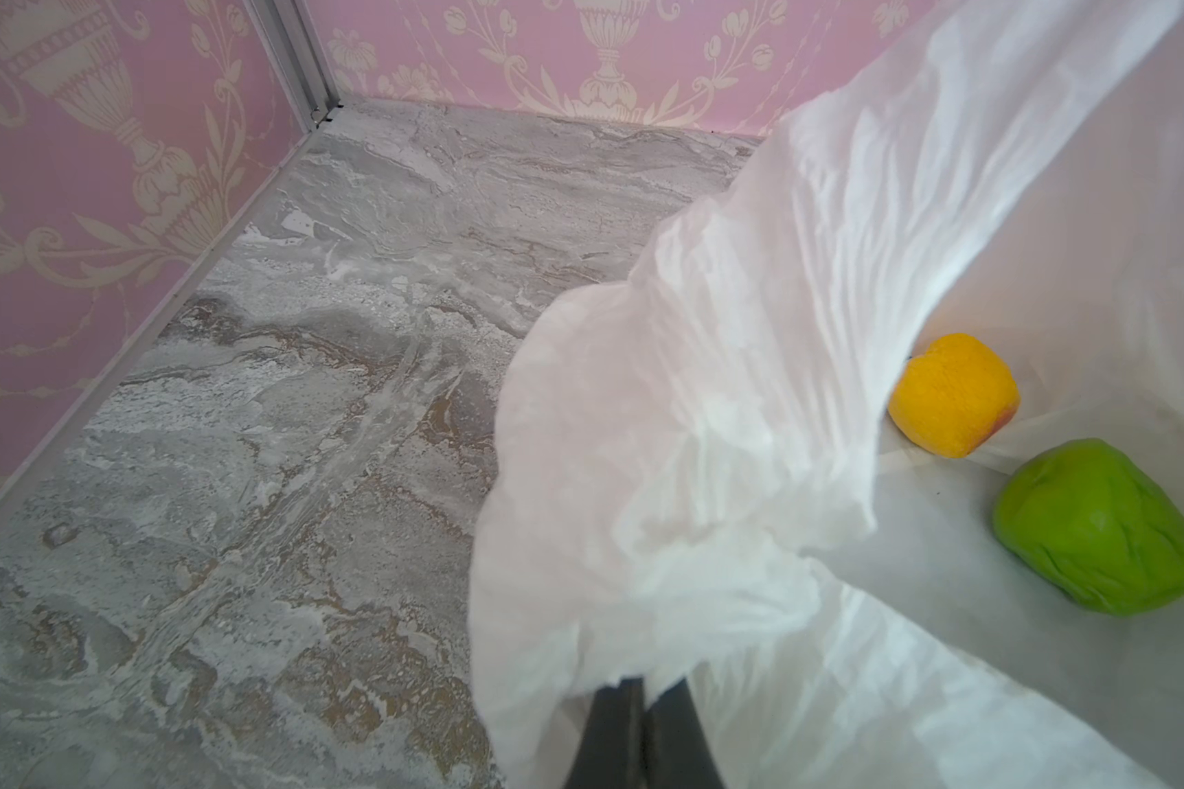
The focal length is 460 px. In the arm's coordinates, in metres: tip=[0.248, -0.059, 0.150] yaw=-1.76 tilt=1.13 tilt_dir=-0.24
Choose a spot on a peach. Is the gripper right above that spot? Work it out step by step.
Peach: pixel (954, 402)
Where the gripper would land: (605, 709)
Gap right in the image: about 0.185 m
Gap up in the image: about 0.128 m
Image right, in the arm's axes = (cos(yaw), sin(yaw)) = (cos(-1.76), sin(-1.76)) = (-0.188, -0.982)
Image up, in the arm's axes = (-sin(yaw), cos(yaw)) = (0.982, -0.188)
Move = gap right * image right + gap up * image up = 0.185 * (-0.188, -0.982) + 0.128 * (0.982, -0.188) = (0.091, -0.206) m
Target = tip + move = (0.248, -0.059) + (0.091, -0.206) = (0.339, -0.265) m
Length of the move = sqrt(0.091^2 + (-0.206)^2) = 0.225 m
Lined up (within 0.02 m)? 0.225 >= 0.02, so no
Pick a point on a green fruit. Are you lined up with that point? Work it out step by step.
Green fruit: pixel (1086, 519)
Where the gripper would land: (605, 709)
Gap right in the image: about 0.218 m
Gap up in the image: about 0.064 m
Image right, in the arm's axes = (cos(yaw), sin(yaw)) = (cos(-1.76), sin(-1.76)) = (-0.188, -0.982)
Image up, in the arm's axes = (-sin(yaw), cos(yaw)) = (0.982, -0.188)
Move = gap right * image right + gap up * image up = 0.218 * (-0.188, -0.982) + 0.064 * (0.982, -0.188) = (0.022, -0.226) m
Target = tip + move = (0.248, -0.059) + (0.022, -0.226) = (0.270, -0.285) m
Length of the move = sqrt(0.022^2 + (-0.226)^2) = 0.227 m
Lined up (within 0.02 m)? 0.227 >= 0.02, so no
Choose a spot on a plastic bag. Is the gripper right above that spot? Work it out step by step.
Plastic bag: pixel (1027, 136)
Where the gripper would land: (605, 709)
Gap right in the image: about 0.060 m
Gap up in the image: about 0.062 m
Image right, in the arm's axes = (cos(yaw), sin(yaw)) = (cos(-1.76), sin(-1.76)) = (-0.188, -0.982)
Image up, in the arm's axes = (-sin(yaw), cos(yaw)) = (0.982, -0.188)
Move = gap right * image right + gap up * image up = 0.060 * (-0.188, -0.982) + 0.062 * (0.982, -0.188) = (0.050, -0.071) m
Target = tip + move = (0.248, -0.059) + (0.050, -0.071) = (0.298, -0.130) m
Length of the move = sqrt(0.050^2 + (-0.071)^2) = 0.087 m
Lined up (within 0.02 m)? 0.087 >= 0.02, so no
